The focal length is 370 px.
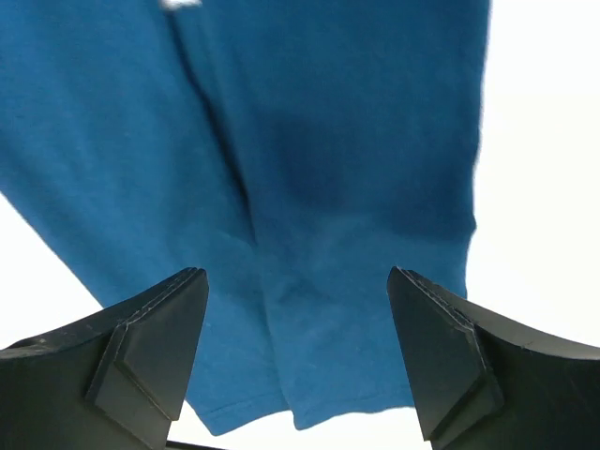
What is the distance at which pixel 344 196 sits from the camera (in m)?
0.16

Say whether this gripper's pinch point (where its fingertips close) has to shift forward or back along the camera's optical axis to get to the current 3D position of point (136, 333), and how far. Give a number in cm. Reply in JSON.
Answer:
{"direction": "back", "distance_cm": 6.5}

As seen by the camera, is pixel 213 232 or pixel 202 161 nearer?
pixel 202 161

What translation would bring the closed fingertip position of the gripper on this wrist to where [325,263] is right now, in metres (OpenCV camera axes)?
(0.017, 0.002, 0.040)

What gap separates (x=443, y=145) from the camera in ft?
0.48

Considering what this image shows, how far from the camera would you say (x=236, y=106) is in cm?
13.9

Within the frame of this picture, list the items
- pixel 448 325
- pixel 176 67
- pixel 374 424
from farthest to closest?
pixel 374 424 > pixel 176 67 > pixel 448 325

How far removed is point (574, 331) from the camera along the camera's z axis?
22.3 centimetres

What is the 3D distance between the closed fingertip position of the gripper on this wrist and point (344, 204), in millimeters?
40

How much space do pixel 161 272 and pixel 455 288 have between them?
15.4 centimetres

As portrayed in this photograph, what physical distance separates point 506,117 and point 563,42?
1.15 inches

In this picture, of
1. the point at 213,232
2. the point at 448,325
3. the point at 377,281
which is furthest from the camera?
the point at 377,281

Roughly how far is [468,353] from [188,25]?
0.13 m

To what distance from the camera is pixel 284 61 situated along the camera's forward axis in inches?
5.20

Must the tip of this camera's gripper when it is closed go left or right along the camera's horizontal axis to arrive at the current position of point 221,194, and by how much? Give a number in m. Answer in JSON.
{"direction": "left", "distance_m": 0.031}

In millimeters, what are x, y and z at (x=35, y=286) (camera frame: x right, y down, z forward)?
(-147, 35, 204)

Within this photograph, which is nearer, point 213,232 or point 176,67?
point 176,67

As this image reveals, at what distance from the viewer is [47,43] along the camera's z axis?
12.3cm

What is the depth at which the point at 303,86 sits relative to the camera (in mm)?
137

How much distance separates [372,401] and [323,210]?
15.9 cm

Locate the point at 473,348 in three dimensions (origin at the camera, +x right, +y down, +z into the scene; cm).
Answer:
(3.7, 2.6, 7.7)

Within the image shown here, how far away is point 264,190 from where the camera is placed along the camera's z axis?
159 millimetres

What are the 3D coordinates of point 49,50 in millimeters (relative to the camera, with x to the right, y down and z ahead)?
(-85, -59, 124)

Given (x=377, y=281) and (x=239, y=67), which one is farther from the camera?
(x=377, y=281)

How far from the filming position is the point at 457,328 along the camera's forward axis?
8.5cm

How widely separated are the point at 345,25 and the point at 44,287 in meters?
0.20
